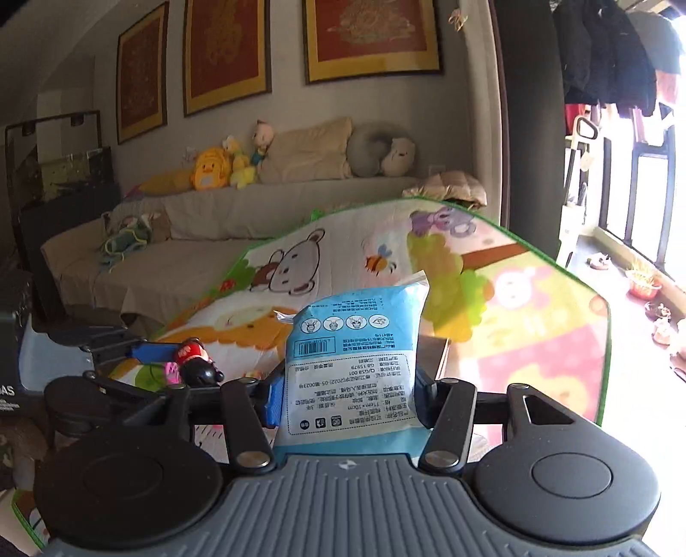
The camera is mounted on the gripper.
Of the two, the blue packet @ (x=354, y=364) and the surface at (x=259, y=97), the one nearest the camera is the blue packet @ (x=354, y=364).
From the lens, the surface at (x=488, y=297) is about 53 cm away.
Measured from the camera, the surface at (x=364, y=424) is 10 cm away.
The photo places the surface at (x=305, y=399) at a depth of 10 cm.
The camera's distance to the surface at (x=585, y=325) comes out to 39 cm.
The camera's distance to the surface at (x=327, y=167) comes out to 137 cm.
